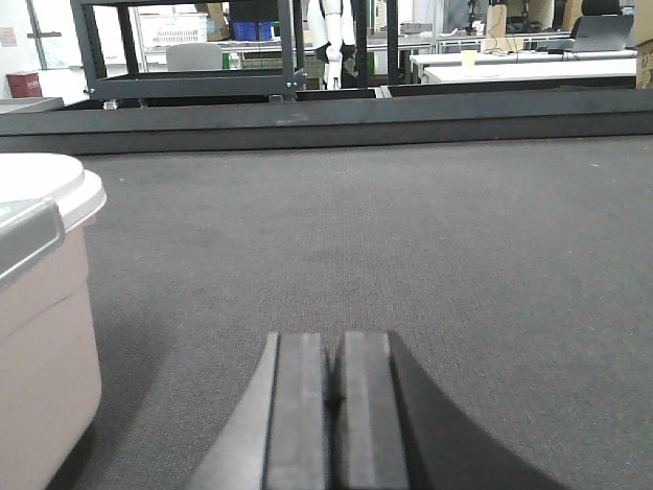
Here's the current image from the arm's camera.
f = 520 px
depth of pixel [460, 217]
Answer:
23.5 in.
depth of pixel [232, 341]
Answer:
15.3 in.
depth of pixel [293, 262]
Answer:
19.9 in.
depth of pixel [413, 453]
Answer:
2.9 in.
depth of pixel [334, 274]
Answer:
18.9 in.
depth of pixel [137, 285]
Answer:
18.8 in.
